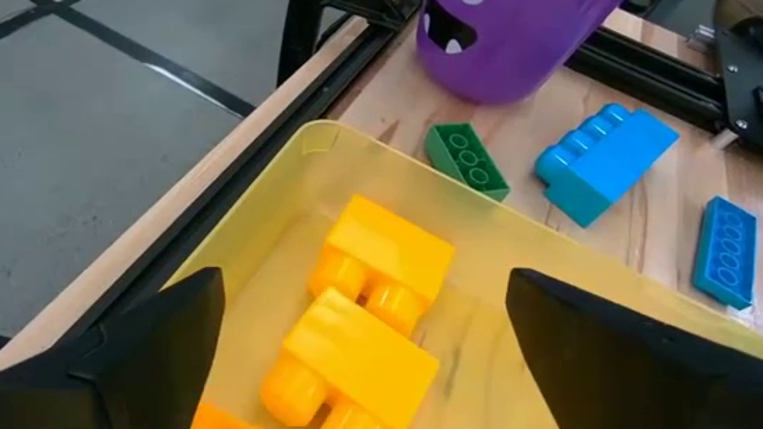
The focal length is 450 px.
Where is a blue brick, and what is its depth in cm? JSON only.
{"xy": [589, 168], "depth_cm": 31.0}
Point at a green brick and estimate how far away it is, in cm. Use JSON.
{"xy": [456, 150], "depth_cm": 30.6}
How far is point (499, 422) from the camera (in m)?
0.23
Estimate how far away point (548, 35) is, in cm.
31.6
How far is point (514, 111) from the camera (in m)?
0.38
